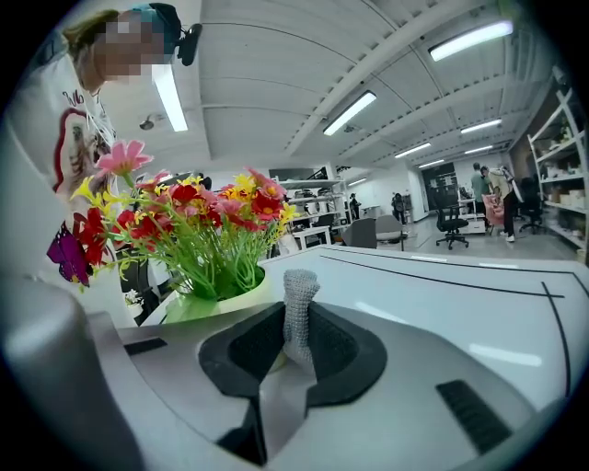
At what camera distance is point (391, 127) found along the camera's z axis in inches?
100.19

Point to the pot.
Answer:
(213, 304)

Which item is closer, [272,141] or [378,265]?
[378,265]

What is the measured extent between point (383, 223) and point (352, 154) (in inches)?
120.76

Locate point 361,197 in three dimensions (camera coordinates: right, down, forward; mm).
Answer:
(2331, -1323, 4675)

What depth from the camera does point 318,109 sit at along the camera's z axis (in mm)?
2009

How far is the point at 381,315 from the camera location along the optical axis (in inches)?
5.46

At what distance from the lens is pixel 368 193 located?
14.997 ft

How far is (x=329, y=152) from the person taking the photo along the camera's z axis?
12.895ft

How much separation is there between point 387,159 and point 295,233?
15.887 feet

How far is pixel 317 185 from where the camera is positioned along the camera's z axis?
3.692 metres

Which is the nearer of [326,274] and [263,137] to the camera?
[326,274]

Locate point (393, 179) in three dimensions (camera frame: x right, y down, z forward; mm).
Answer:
(3569, -1997, 4333)

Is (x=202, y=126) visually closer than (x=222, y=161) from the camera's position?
Yes

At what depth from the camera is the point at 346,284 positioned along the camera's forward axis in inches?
9.45

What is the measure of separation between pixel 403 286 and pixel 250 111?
9.549ft

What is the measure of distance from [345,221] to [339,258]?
12.397ft

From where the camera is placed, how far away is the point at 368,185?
4537mm

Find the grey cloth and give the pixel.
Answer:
[301, 292]
